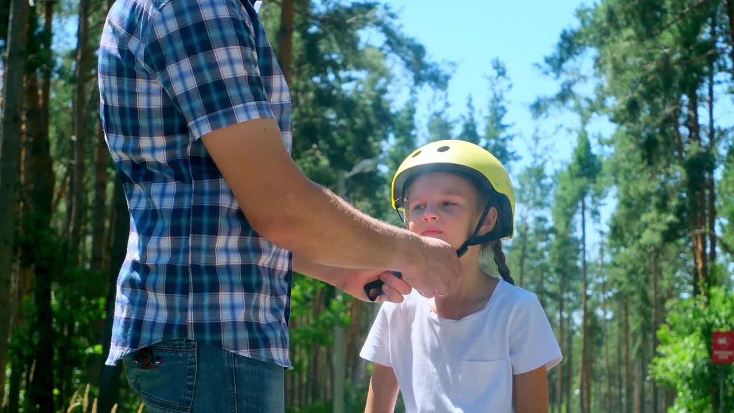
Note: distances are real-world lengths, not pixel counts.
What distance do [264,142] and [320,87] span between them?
24.7m

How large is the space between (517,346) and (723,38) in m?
20.7

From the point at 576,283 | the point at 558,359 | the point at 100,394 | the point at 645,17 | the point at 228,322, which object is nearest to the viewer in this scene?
the point at 228,322

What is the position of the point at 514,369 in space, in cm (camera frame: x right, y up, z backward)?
(57, -63, -320)

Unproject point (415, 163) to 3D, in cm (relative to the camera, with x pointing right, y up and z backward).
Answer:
(21, 19, -362)

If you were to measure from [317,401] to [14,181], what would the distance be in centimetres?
2295

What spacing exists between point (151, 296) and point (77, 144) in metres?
18.4

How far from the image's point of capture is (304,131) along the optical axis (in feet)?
83.5

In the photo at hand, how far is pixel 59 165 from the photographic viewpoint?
30.7 metres

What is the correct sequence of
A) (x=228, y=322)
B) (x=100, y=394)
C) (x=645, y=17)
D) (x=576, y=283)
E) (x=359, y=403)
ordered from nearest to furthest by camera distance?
(x=228, y=322) → (x=100, y=394) → (x=645, y=17) → (x=359, y=403) → (x=576, y=283)

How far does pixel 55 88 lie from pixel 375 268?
1104 inches

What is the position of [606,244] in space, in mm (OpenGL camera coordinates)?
(16215, -2583, -55812)

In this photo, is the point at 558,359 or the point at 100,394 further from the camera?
the point at 100,394

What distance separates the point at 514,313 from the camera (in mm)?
3309

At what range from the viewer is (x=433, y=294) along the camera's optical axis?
7.75ft

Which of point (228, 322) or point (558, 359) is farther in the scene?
point (558, 359)

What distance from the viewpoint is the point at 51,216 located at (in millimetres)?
17062

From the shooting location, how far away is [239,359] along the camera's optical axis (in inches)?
72.9

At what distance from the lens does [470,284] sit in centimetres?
360

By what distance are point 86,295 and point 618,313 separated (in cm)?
5926

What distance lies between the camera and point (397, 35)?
20.6m

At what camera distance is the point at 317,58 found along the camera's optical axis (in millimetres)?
24734
